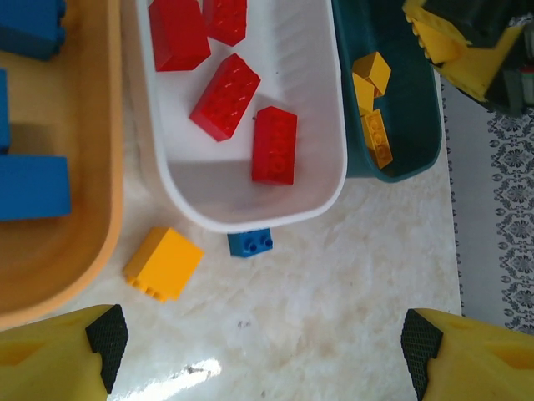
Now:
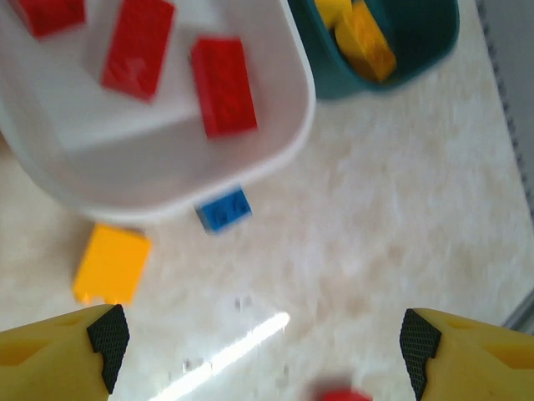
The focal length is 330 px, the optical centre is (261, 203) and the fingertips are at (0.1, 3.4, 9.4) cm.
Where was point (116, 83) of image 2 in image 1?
[203, 119]
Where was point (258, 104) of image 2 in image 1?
[297, 167]
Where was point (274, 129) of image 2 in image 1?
[307, 189]
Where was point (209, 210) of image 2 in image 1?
[243, 238]
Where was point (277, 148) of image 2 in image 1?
[313, 205]
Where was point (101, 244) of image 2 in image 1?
[168, 244]
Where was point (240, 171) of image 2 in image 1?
[280, 214]
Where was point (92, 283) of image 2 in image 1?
[151, 276]
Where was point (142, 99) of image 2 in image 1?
[214, 137]
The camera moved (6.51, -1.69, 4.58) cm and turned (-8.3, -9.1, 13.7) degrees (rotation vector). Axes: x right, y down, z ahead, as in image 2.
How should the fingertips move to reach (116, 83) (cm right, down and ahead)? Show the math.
Same point in image 1: (203, 119)
Lens distortion: small
With the camera's turn undone = (203, 119) rotated by (8.3, 9.1, -13.7) degrees = (230, 79)
Shift in x = 230 - 116 = 114 px
Pixels from centre = 230 - 261 = -31 px
Depth = (focal length * move right - pixels from centre * move ahead) / shift = (330 * 6.51 - (-31) * 4.58) / 114 = (2148.3 - (-141.98)) / 114 = 2290.28 / 114 = 20.1 cm
Right of the camera: about -9.0 cm
Down from the camera: about -7.4 cm
Offset = (right, down, depth) - fingertips = (-9.0, -7.4, 20.1) - (0.1, 3.4, 9.4) = (-9.1, -10.8, 10.7) cm
Would closing now pinch that exact spot? no
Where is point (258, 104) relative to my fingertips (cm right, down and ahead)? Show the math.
Same point in image 1: (297, 167)
Lens distortion: small
With the camera's turn undone = (297, 167) rotated by (8.3, 9.1, -13.7) degrees = (337, 102)
Shift in x = 337 - 258 = 79 px
Pixels from centre = 337 - 261 = 76 px
Depth = (focal length * move right - pixels from centre * move ahead) / shift = (330 * 6.51 - 76 * 4.58) / 79 = (2148.3 - 348.08) / 79 = 1800.22 / 79 = 22.8 cm
Right of the camera = (x - centre x) * depth / focal length = (258 - 261) * 22.8 / 330 = -0.2 cm
Down from the camera = (y - centre y) * depth / focal length = (104 - 203) * 22.8 / 330 = -6.8 cm
Offset = (right, down, depth) - fingertips = (-0.2, -6.8, 22.8) - (0.1, 3.4, 9.4) = (-0.3, -10.2, 13.4) cm
Would closing now pinch that exact spot? no
